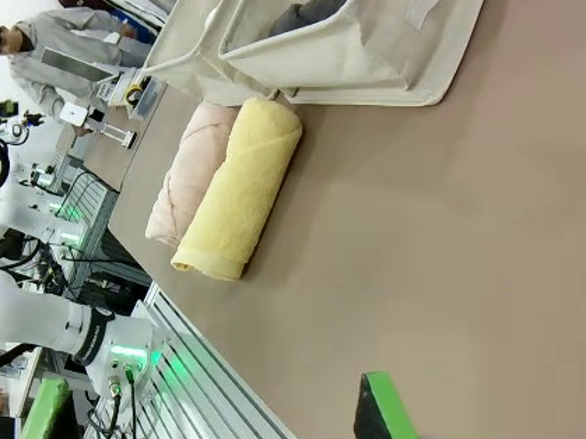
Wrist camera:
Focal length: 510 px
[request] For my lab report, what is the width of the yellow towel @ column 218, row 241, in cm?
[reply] 7.3 cm
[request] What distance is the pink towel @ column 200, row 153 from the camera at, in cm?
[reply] 69.7 cm
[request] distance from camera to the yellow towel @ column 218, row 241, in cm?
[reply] 55.9 cm
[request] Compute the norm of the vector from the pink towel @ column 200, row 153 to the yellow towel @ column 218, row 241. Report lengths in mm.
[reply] 191 mm
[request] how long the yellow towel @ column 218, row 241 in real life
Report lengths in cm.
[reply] 20.8 cm
